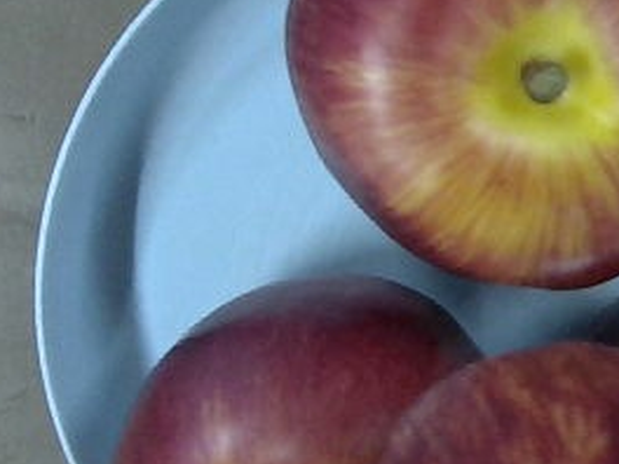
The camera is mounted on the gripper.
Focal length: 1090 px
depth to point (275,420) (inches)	7.1
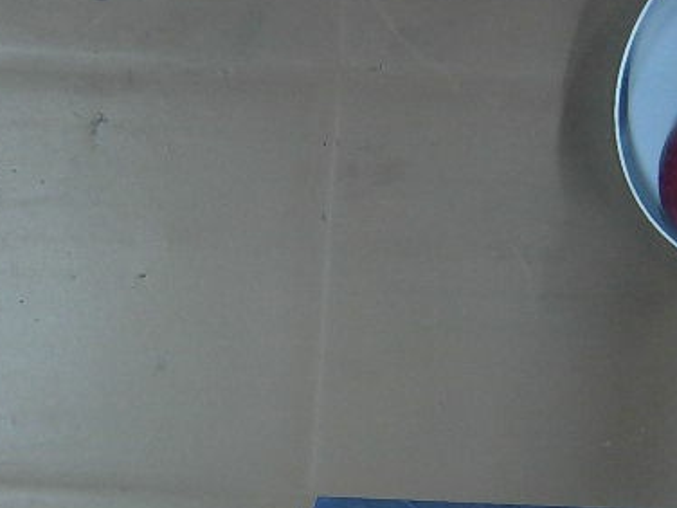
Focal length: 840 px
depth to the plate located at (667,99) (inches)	16.9
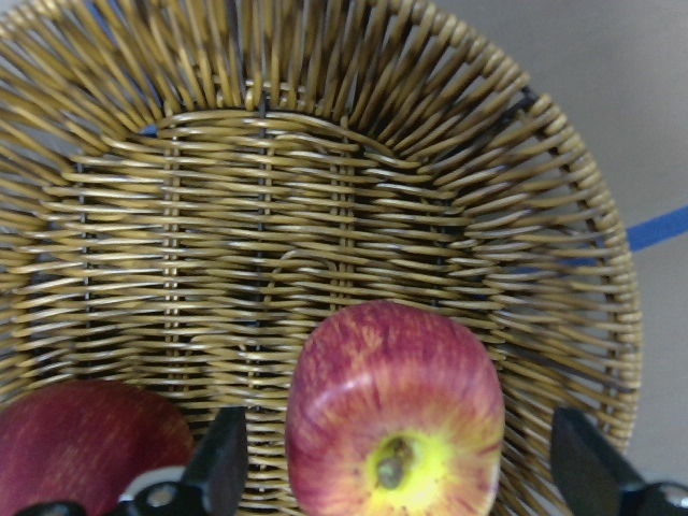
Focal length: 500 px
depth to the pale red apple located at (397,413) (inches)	5.0
